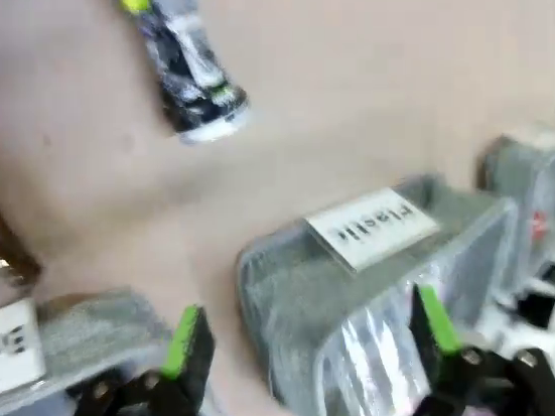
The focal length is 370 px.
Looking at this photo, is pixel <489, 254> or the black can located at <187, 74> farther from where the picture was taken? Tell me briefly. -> Pixel <489, 254>.
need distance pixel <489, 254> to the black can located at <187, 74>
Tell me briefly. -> Just about 38.4cm.
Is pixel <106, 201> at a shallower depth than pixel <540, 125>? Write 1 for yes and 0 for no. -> 1
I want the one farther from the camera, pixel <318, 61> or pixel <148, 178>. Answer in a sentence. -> Pixel <318, 61>, it's more distant.
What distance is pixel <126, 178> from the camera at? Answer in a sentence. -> I'd say 24.3cm.
